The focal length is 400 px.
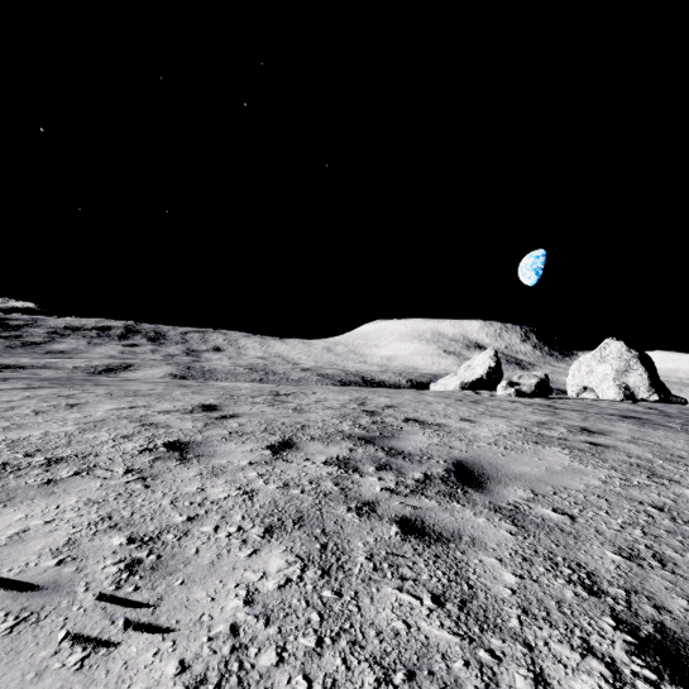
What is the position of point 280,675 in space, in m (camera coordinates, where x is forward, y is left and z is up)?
(1.26, 0.20, -1.05)

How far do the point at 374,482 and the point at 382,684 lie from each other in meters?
1.99

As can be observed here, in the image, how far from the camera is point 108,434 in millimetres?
4605

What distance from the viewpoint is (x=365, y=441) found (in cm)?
487

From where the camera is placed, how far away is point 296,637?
4.68 ft

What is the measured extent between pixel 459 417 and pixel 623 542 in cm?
540

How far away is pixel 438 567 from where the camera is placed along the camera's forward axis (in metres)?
1.90

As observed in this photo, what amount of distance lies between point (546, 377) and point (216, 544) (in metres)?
20.3

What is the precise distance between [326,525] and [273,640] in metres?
0.94

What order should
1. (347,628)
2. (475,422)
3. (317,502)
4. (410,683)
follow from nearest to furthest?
(410,683) → (347,628) → (317,502) → (475,422)

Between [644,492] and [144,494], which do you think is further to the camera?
[644,492]

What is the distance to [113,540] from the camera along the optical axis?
213cm

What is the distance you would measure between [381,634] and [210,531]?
3.85ft

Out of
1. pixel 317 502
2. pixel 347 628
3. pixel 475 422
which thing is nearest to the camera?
pixel 347 628

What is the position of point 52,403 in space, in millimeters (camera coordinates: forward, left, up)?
(7135, 4948, -1050)

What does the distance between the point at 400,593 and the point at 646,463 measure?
4.03m

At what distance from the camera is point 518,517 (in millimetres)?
2556

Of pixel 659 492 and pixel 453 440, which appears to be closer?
pixel 659 492

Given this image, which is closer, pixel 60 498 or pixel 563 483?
pixel 60 498

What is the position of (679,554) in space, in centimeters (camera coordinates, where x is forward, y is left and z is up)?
(214, -187, -118)

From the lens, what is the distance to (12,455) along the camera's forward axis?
3650 millimetres

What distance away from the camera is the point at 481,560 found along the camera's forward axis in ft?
6.49

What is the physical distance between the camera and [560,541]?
2.23 meters
